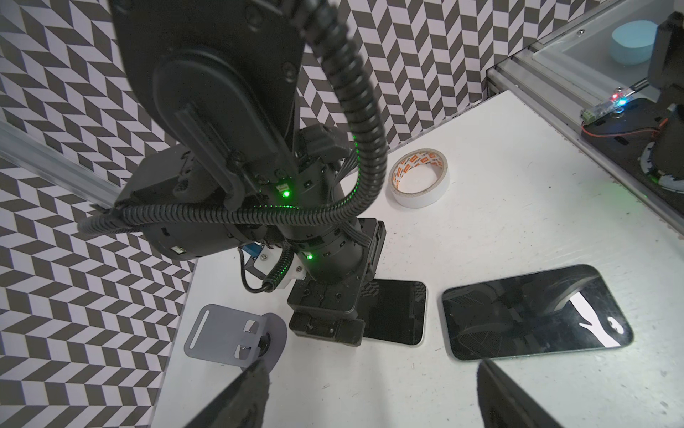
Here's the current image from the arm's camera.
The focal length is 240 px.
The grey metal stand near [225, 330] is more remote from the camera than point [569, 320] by 0.076 m.
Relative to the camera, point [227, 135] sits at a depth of 0.093 m.
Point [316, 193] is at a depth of 0.144 m.
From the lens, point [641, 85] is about 0.274 m away.
